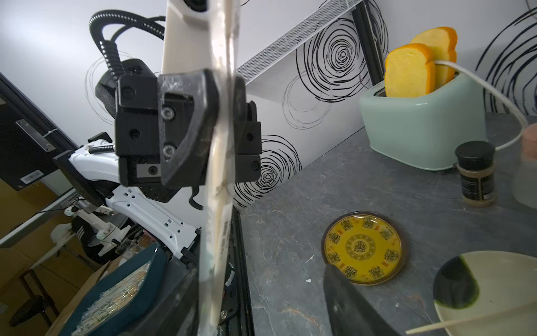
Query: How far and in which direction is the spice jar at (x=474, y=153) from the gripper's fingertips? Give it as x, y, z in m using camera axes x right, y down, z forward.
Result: (0.317, -0.070, 0.186)
